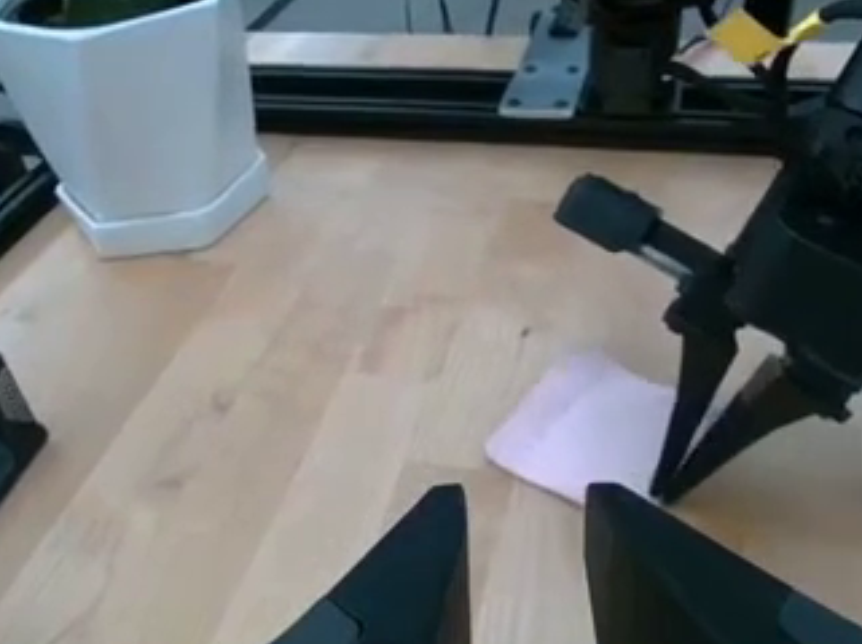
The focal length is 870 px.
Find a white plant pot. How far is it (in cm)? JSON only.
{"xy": [130, 92], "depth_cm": 45.1}
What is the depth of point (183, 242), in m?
0.517
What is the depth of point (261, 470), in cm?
38.5
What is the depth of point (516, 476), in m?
0.369
